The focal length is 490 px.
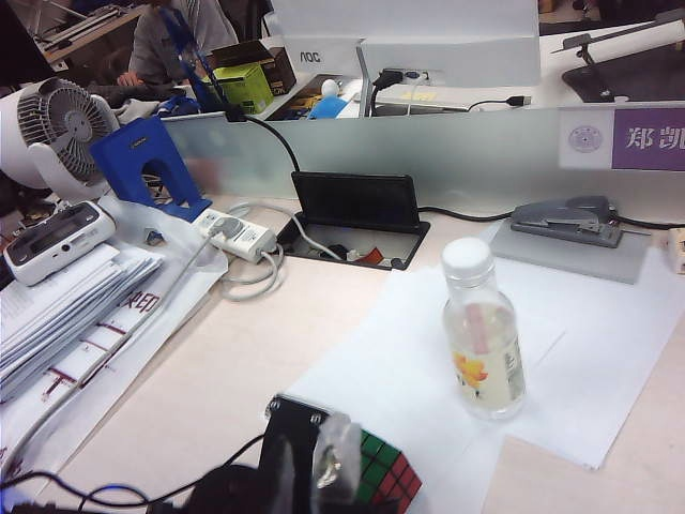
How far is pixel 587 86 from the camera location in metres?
0.813

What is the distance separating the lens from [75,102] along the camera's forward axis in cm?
99.9

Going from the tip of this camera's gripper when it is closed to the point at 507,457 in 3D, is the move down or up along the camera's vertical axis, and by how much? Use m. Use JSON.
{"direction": "down", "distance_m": 0.153}

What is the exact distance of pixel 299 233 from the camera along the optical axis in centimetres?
84.3

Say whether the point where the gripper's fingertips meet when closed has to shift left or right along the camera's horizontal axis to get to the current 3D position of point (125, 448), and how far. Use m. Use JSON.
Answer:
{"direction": "left", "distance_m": 0.263}

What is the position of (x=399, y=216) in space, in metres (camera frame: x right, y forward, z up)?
(0.081, 0.772, 0.061)

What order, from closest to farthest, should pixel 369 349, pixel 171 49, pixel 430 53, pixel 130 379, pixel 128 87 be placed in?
pixel 369 349 < pixel 130 379 < pixel 430 53 < pixel 128 87 < pixel 171 49

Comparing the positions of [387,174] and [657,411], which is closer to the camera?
[657,411]

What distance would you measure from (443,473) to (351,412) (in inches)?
4.81

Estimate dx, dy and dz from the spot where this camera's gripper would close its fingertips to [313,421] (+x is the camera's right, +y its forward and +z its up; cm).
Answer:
(-1.8, 27.1, -8.7)

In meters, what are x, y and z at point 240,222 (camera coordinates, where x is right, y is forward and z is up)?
(-0.184, 0.827, 0.057)

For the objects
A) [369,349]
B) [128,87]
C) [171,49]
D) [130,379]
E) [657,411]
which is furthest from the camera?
[171,49]

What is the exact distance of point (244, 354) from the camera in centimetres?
66.0

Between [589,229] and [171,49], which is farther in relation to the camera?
[171,49]

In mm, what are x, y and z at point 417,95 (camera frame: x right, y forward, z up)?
(125, 878, 287)

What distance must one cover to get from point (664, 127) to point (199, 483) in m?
0.572

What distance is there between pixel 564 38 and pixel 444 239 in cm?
51.7

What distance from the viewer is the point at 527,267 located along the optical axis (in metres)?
0.634

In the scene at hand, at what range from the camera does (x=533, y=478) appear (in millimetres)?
440

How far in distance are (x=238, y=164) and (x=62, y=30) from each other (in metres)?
3.621

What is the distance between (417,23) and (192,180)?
0.547m

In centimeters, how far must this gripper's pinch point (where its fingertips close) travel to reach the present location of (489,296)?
33.1

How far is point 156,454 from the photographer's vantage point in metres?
0.578

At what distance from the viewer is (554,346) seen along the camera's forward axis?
1.752ft

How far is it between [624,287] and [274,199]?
0.623 m

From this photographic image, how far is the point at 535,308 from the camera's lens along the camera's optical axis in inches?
22.86

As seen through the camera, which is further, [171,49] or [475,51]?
[171,49]
